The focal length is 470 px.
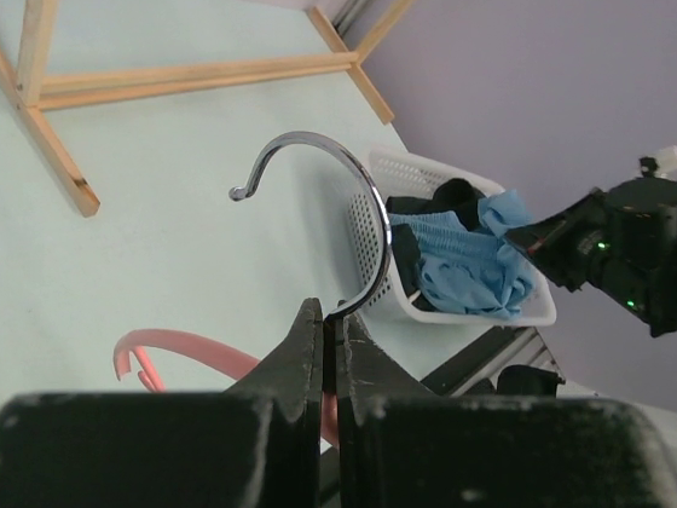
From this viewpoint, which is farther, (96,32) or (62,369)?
(96,32)

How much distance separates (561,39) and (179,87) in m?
0.593

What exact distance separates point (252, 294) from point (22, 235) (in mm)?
239

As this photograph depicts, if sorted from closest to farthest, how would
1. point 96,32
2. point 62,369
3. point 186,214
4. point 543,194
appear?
point 62,369 < point 186,214 < point 96,32 < point 543,194

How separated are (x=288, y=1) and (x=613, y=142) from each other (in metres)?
0.626

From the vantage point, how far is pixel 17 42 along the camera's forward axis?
53.2cm

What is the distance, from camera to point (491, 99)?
0.846 meters

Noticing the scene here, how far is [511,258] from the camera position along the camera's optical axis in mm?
605

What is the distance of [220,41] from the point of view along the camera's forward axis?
73.8cm

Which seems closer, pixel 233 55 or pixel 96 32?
pixel 96 32

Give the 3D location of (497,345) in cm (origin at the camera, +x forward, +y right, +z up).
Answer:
(80.4, 27.0, -15.5)

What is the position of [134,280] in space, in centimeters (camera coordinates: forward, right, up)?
(48.5, -21.1, -2.7)

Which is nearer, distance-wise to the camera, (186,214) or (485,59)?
(186,214)

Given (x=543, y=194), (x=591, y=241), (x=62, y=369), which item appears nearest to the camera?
(x=62, y=369)

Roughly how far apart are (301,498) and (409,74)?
0.978 meters

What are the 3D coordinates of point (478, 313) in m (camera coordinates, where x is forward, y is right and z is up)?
(0.633, 0.187, -0.080)

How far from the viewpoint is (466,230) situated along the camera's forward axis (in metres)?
0.642

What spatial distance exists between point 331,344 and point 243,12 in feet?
2.765

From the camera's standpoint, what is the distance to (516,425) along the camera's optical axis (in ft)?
0.109

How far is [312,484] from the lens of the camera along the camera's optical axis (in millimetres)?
60

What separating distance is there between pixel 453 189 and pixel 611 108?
0.270 metres

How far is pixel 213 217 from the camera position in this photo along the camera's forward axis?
1.896ft

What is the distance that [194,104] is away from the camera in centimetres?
64.4
